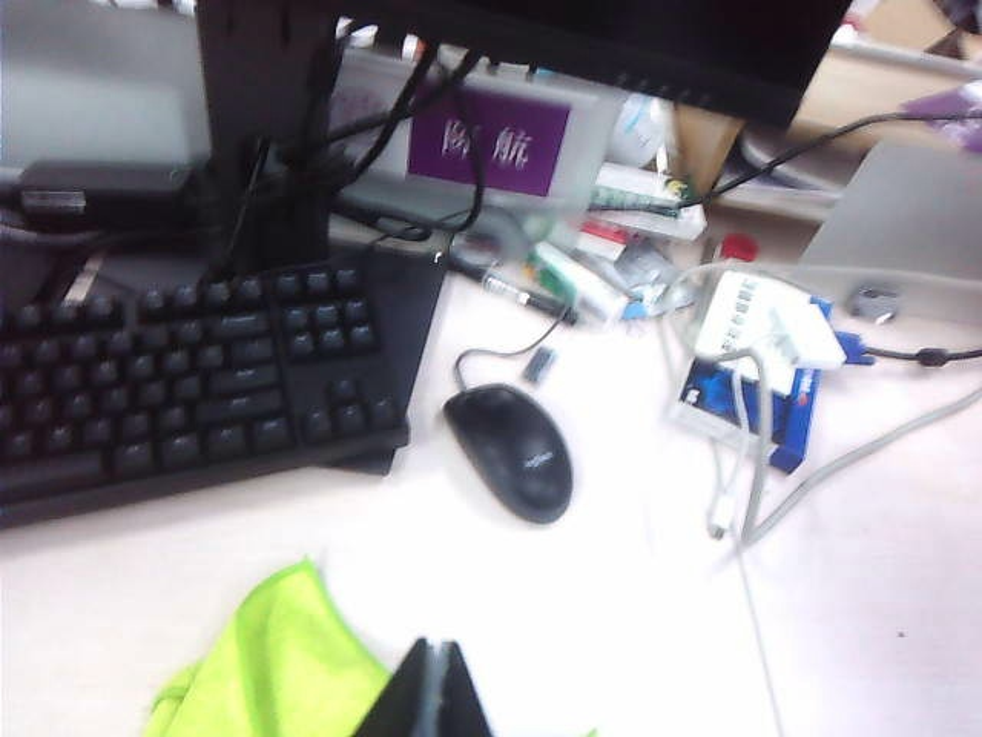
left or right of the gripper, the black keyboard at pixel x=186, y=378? Left
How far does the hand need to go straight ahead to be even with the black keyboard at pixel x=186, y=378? ~293 mm
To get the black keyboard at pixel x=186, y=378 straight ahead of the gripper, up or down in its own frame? Down
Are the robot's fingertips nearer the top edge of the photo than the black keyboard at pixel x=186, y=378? No
